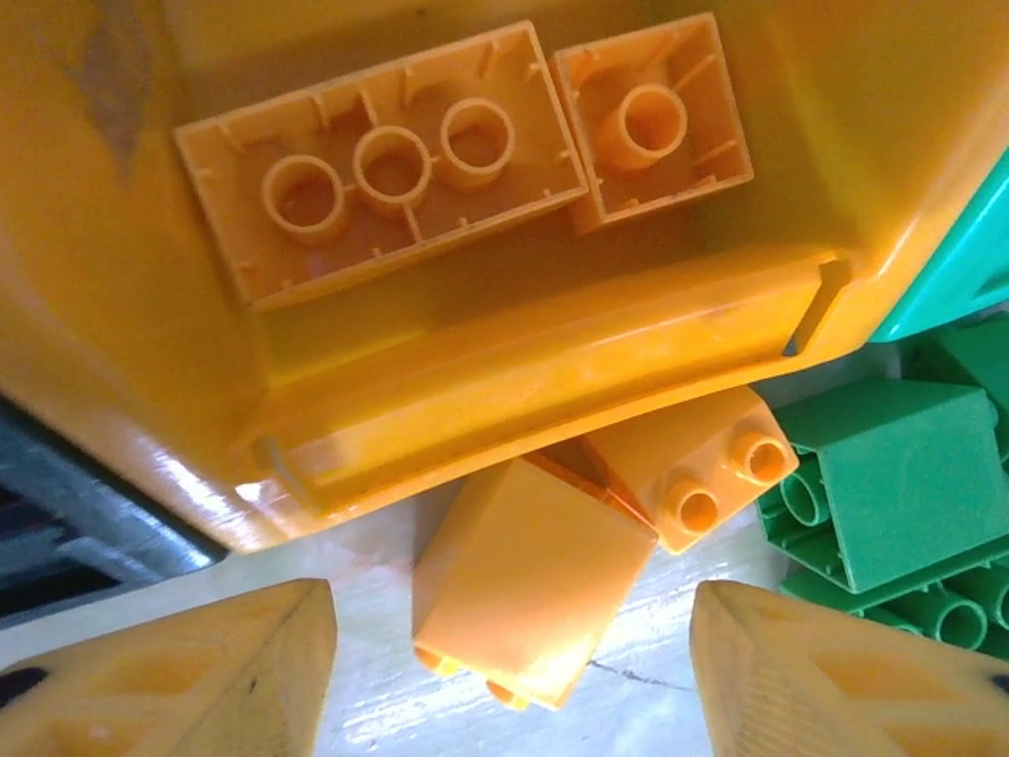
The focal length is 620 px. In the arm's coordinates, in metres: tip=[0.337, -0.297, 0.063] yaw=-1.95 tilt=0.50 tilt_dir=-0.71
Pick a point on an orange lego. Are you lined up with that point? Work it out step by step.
Orange lego: at (528, 576)
Where the gripper would land: (497, 540)
Gap right in the image ≈ 0.006 m
Gap up in the image ≈ -0.007 m
Image right, in the arm's axes = (cos(yaw), sin(yaw)) = (cos(-1.95), sin(-1.95)) = (-0.370, -0.929)
Image up, in the arm's axes = (-sin(yaw), cos(yaw)) = (0.929, -0.370)
Move = gap right × image right + gap up × image up = 0.006 × (-0.370, -0.929) + (-0.007) × (0.929, -0.370) = (-0.009, -0.003) m
Goal = tip + move = (0.337, -0.297) + (-0.009, -0.003) = (0.328, -0.300) m
Length of the move = √((-0.009)² + (-0.003)²) = 0.009 m
Lined up (within 0.02 m)? 0.009 < 0.02, so yes
